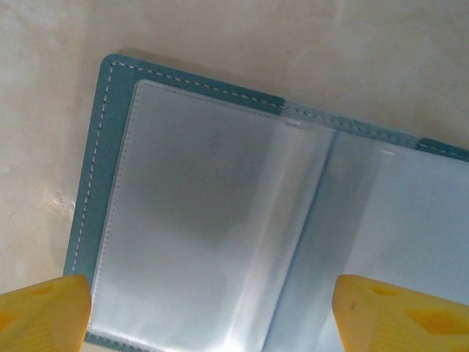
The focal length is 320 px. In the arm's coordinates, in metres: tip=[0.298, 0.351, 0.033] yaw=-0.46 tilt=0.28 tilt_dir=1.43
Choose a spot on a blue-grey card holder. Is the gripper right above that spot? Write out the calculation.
Blue-grey card holder: at (195, 217)
Where the gripper would land: (216, 267)
Gap right in the image ≈ -0.007 m
Gap up in the image ≈ 0.017 m
Image right, in the arm's axes = (cos(yaw), sin(yaw)) = (cos(-0.46), sin(-0.46)) = (0.896, -0.444)
Image up, in the arm's axes = (-sin(yaw), cos(yaw)) = (0.444, 0.896)
Move = gap right × image right + gap up × image up = -0.007 × (0.896, -0.444) + 0.017 × (0.444, 0.896) = (0.001, 0.018) m
Goal = tip + move = (0.298, 0.351) + (0.001, 0.018) = (0.299, 0.369) m
Length of the move = √(0.001² + 0.018²) = 0.018 m
Lined up (within 0.02 m)? 0.018 < 0.02, so yes
